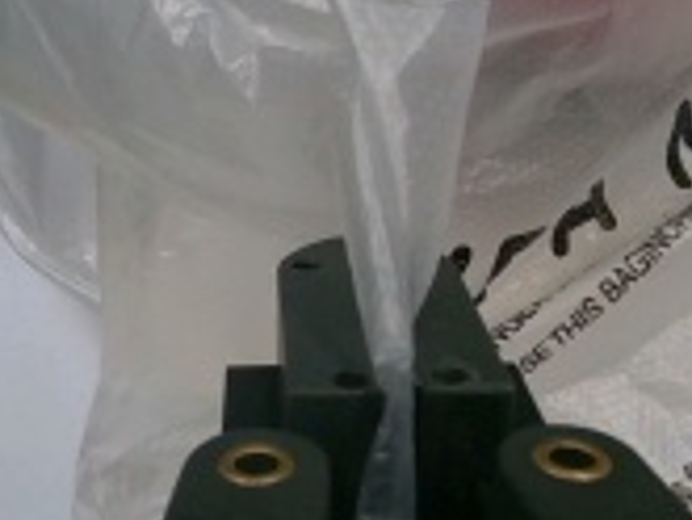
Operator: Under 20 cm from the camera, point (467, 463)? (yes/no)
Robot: Yes.
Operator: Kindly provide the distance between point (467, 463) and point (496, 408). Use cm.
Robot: Estimated: 0.6 cm.
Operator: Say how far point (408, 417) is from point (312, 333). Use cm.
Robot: I'd say 1.4 cm.
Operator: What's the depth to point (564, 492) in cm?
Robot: It's about 7.1 cm away.
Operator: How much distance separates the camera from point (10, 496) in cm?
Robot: About 19.3 cm from the camera.
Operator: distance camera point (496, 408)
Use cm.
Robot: 8.4 cm, roughly.
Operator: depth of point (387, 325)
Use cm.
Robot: 9.2 cm, roughly.
